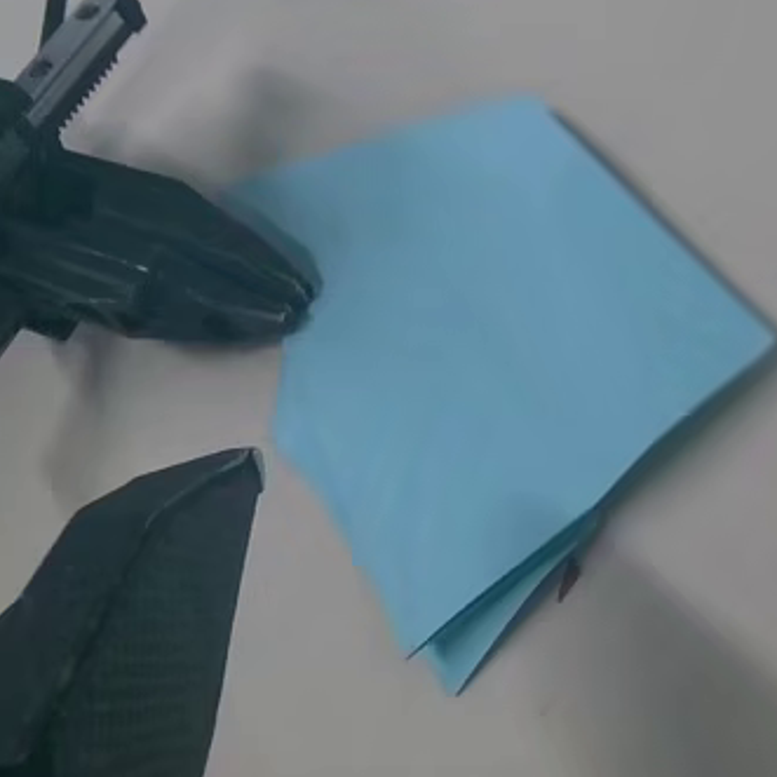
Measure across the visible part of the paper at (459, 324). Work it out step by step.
Actual size ≈ 8.0 cm
Edges: (307, 478), (610, 174)
Size in the image = √((610 - 307)² + (478 - 174)²) = 429 px
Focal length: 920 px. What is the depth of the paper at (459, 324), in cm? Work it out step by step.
Distance = focal length · actual size / size in the image = 920 · 8.0 / 429 = 17.2 cm
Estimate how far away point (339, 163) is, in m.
0.21
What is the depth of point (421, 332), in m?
0.17
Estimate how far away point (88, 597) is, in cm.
6.6
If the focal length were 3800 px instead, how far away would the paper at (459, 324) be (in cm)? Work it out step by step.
Distance = focal length · actual size / size in the image = 3800 · 8.0 / 429 = 70.9 cm
